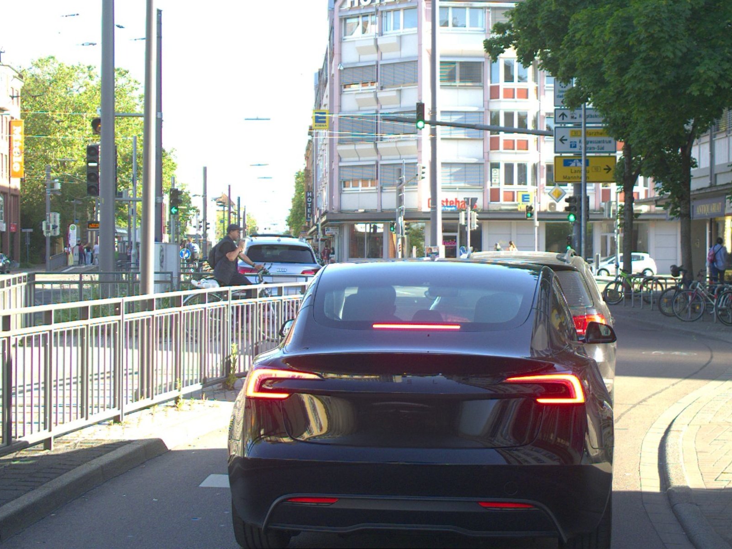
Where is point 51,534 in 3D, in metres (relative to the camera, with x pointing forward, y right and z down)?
(8.26, -1.66, 1.36)

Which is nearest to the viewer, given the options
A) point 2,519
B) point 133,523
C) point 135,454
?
point 2,519

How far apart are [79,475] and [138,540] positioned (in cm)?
161

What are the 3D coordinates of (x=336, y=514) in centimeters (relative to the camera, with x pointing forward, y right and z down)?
(687, -13, 104)

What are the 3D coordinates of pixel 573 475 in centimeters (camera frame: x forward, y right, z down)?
(679, 90, 86)

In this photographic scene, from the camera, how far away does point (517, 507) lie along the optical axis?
676 cm

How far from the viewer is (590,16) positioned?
34092 millimetres

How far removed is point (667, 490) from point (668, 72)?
1905cm

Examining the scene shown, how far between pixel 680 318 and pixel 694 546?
26.7m

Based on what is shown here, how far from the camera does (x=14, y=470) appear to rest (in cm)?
961

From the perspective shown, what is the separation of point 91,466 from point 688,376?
10015mm

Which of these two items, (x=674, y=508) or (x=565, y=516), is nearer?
(x=565, y=516)

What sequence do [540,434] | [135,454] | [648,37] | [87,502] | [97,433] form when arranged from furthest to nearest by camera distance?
[648,37] → [97,433] → [135,454] → [87,502] → [540,434]

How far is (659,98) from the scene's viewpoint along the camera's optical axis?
28.7m

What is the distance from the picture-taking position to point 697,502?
949cm

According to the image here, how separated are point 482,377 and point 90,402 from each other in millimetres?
4701

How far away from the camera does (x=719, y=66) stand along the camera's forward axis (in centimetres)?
2729

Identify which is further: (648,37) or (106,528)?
(648,37)

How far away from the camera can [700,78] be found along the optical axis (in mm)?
28562

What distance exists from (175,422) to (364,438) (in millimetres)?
5488

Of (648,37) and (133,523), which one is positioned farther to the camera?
(648,37)

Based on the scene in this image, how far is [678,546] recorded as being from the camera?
8.19m

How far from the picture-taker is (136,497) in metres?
9.41
